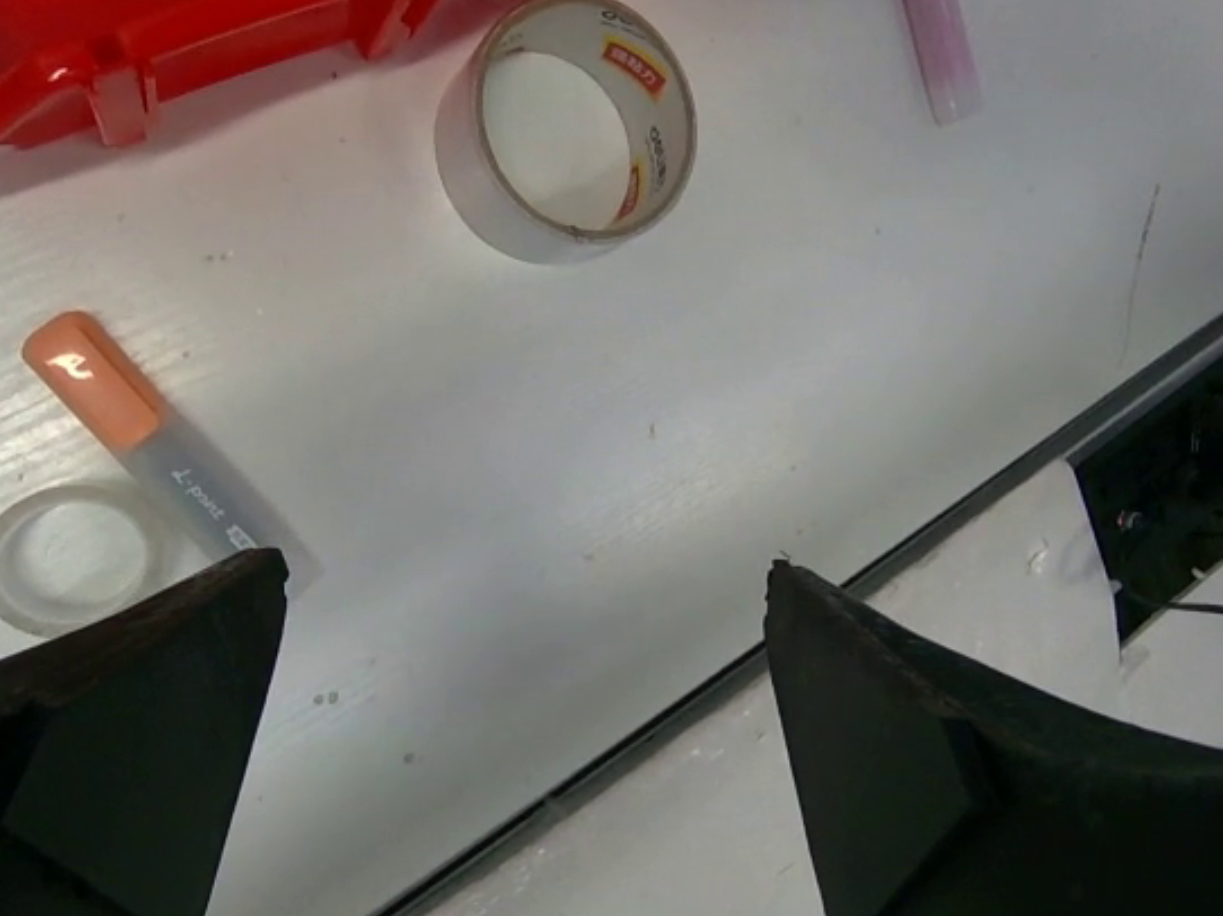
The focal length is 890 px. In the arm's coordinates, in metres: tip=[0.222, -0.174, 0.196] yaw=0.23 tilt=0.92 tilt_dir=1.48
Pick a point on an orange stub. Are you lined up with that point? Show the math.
Orange stub: at (138, 411)
Going straight down, the gripper lands at: (342, 510)
Error right in the picture ≈ -0.066 m
Error up in the picture ≈ 0.034 m
Picture right, in the arm's axes = (cos(yaw), sin(yaw)) = (cos(0.23), sin(0.23)) = (0.974, 0.228)
Picture up, in the arm's axes = (-sin(yaw), cos(yaw)) = (-0.228, 0.974)
Move = error right × picture right + error up × picture up = -0.066 × (0.974, 0.228) + 0.034 × (-0.228, 0.974) = (-0.072, 0.018) m
Target = tip + move = (0.222, -0.174) + (-0.072, 0.018) = (0.150, -0.156) m
Distance to move = √((-0.072)² + 0.018²) = 0.074 m
Lined up (within 0.02 m)? 0.074 ≥ 0.02, so no
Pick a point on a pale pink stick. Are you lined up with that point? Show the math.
Pale pink stick: at (933, 23)
Going straight down, the gripper lands at: (342, 510)
Error right in the picture ≈ 0.258 m
Error up in the picture ≈ 0.216 m
Picture right, in the arm's axes = (cos(yaw), sin(yaw)) = (cos(0.23), sin(0.23)) = (0.974, 0.228)
Picture up, in the arm's axes = (-sin(yaw), cos(yaw)) = (-0.228, 0.974)
Move = error right × picture right + error up × picture up = 0.258 × (0.974, 0.228) + 0.216 × (-0.228, 0.974) = (0.202, 0.269) m
Target = tip + move = (0.222, -0.174) + (0.202, 0.269) = (0.424, 0.095) m
Distance to move = √(0.202² + 0.269²) = 0.336 m
Lined up (within 0.02 m)? 0.336 ≥ 0.02, so no
